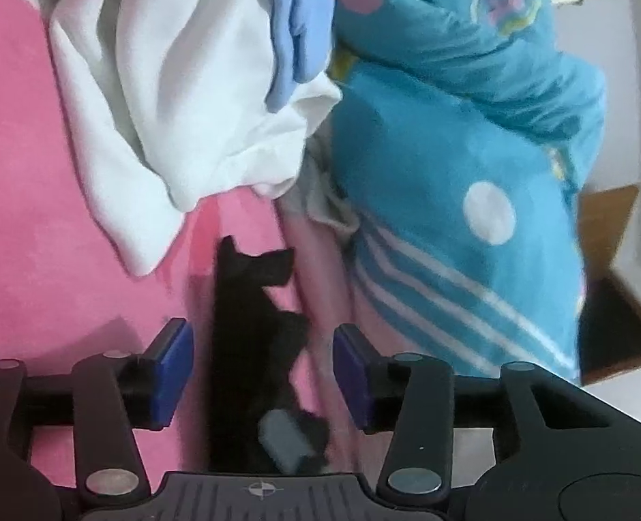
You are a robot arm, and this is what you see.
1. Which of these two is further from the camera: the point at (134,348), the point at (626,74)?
point at (626,74)
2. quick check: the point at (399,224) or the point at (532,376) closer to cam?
point at (532,376)
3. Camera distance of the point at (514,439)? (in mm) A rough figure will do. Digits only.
77
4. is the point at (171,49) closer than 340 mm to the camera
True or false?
true
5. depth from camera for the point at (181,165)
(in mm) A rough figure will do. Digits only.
179
